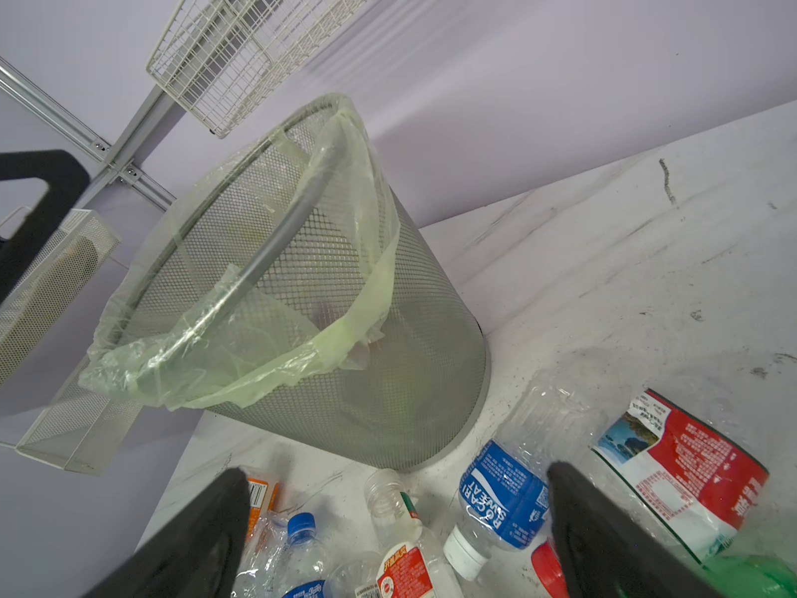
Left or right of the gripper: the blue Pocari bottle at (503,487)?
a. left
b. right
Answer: b
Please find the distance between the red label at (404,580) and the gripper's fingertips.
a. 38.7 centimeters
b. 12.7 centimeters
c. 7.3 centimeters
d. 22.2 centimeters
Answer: d
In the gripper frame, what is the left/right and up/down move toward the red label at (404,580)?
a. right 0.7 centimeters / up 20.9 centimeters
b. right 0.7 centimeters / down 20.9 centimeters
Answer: b
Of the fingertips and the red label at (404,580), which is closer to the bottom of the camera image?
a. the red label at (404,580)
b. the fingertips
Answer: a
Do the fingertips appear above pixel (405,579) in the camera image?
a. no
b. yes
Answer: b
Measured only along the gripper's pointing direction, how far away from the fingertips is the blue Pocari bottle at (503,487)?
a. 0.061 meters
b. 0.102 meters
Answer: b
